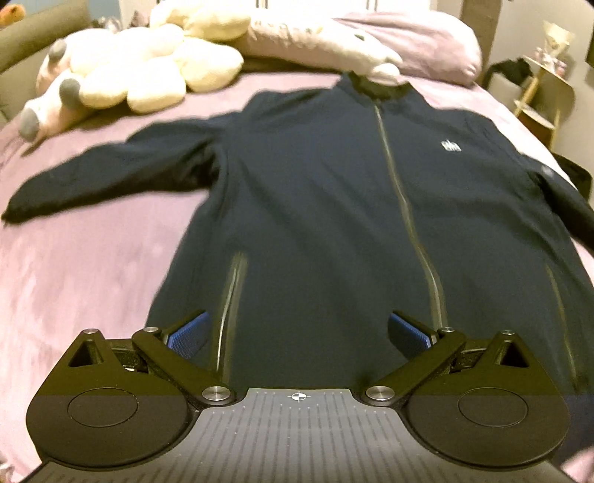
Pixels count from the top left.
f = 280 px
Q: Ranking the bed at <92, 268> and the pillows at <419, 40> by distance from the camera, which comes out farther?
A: The pillows.
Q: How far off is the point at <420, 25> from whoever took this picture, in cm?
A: Approx. 60.2 centimetres.
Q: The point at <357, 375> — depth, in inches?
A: Approx. 7.5 inches.
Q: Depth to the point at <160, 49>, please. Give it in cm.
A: Approx. 52.2 centimetres.
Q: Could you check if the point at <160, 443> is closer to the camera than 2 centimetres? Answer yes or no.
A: No.
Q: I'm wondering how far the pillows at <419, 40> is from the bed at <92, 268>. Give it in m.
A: Approx. 0.961 metres.
